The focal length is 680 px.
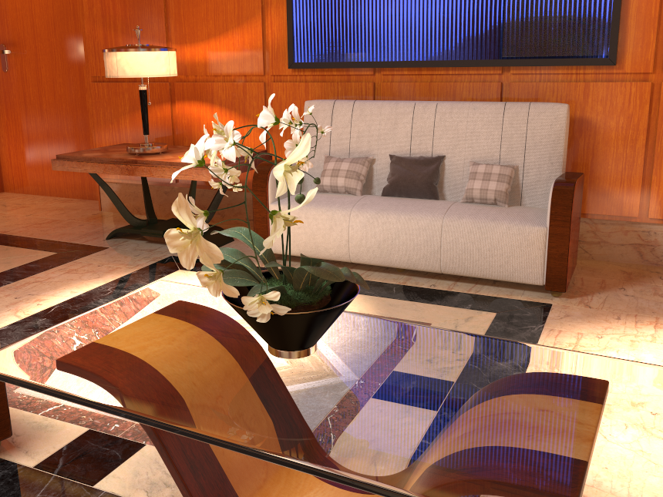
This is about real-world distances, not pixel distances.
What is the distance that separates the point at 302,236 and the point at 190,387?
8.16 ft

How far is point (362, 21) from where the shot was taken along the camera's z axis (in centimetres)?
420

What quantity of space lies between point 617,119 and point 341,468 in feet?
10.6

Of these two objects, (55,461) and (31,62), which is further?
(31,62)

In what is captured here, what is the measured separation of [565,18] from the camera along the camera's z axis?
3740 millimetres

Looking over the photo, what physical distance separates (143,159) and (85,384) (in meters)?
2.84

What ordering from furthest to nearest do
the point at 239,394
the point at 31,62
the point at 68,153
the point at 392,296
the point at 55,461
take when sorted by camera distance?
the point at 31,62
the point at 68,153
the point at 392,296
the point at 55,461
the point at 239,394

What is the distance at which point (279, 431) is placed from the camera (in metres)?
1.33

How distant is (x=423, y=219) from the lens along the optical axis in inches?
144

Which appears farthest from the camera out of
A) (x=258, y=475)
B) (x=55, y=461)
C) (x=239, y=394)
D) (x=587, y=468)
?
(x=55, y=461)

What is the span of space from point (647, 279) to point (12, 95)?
5416mm

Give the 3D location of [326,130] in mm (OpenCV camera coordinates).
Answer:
(-14, -325, 1873)

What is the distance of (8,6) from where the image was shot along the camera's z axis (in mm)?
5881

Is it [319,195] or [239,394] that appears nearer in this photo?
[239,394]

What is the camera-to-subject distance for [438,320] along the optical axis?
3.19 meters

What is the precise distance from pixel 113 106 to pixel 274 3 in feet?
5.23

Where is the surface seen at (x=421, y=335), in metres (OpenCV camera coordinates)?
(0.23, 0.23, 1.78)

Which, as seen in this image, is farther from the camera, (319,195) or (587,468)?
(319,195)

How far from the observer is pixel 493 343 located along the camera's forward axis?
68.1 inches

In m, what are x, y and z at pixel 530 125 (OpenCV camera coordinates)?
(1.08, -0.67, 3.74)

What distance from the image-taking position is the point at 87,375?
157cm

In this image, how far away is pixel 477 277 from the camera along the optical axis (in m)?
3.61

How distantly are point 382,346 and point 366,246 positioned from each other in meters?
2.11
